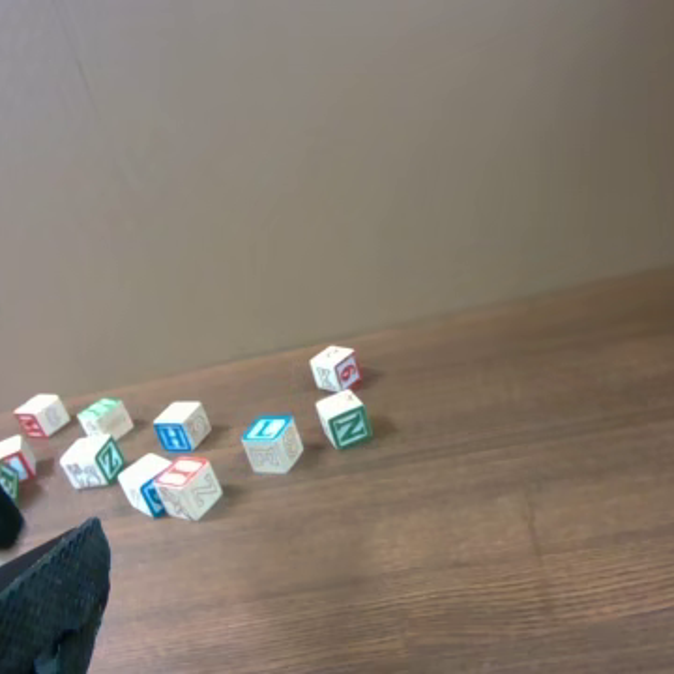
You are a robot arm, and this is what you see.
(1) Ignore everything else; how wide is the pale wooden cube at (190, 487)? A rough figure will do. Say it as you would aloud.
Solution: Four centimetres
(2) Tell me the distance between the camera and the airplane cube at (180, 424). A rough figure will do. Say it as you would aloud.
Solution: Forty-nine centimetres
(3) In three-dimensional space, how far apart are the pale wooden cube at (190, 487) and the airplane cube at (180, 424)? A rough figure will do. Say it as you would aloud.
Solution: Nine centimetres
